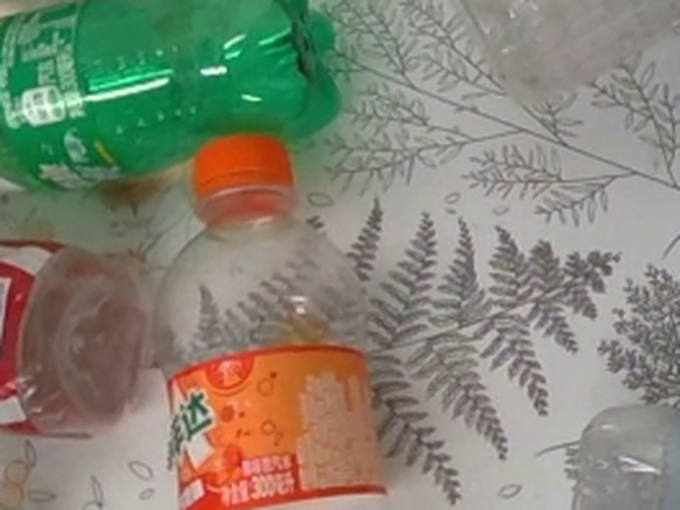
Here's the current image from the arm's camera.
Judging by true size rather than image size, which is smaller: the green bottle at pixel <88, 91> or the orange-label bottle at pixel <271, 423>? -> The orange-label bottle.
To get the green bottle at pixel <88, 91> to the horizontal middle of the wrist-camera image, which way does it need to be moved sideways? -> Right.
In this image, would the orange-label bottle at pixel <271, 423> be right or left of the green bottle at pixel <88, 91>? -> Right.
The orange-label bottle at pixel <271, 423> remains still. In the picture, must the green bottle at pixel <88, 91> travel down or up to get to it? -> Down.
